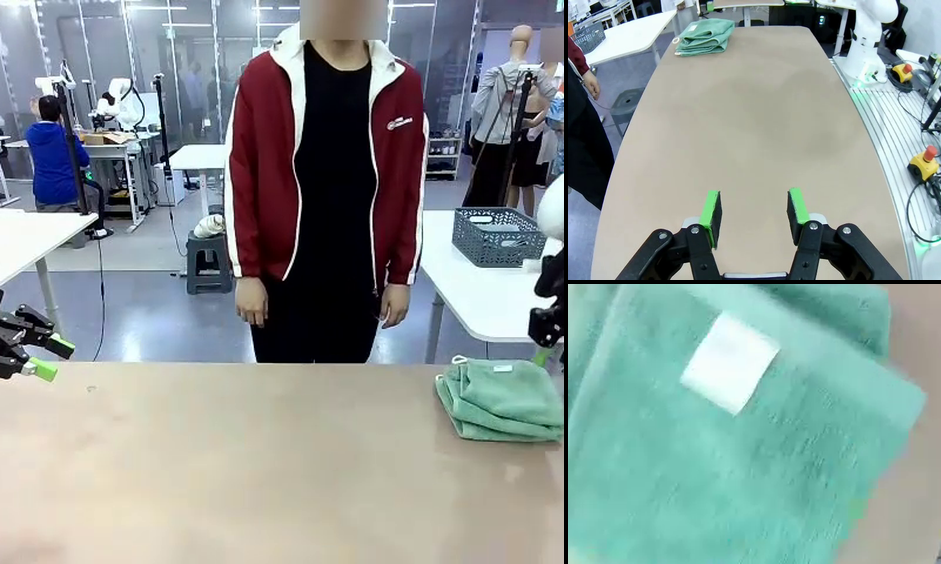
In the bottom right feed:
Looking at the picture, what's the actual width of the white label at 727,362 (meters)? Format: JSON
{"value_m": 0.030}
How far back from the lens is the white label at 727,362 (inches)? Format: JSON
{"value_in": 7.4}
